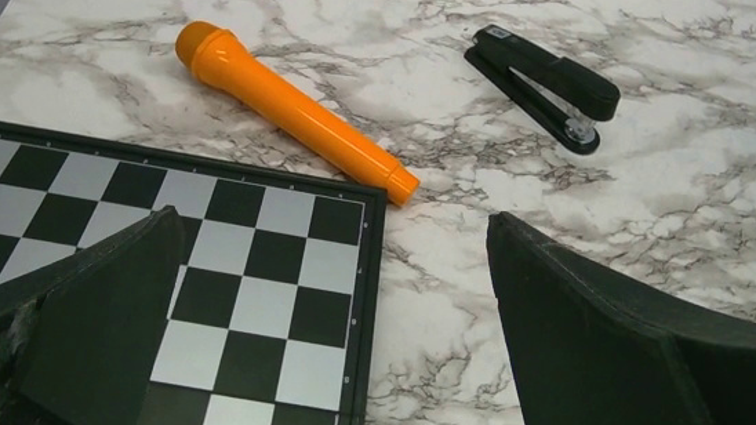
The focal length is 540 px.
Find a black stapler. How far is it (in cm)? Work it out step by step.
Location: (504, 57)
Edge pixels: (524, 111), (556, 57)
Apparent size = √((556 − 524)² + (111 − 57)²) = 63 px
Actual size ≈ 5.7 cm
Distance = focal length × actual size ÷ apparent size = 540 × 5.7 ÷ 63 = 48.9 cm
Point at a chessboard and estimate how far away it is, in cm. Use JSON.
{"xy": [258, 391], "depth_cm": 30.4}
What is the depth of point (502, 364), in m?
0.35
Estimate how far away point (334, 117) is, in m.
0.43
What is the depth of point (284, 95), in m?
0.43
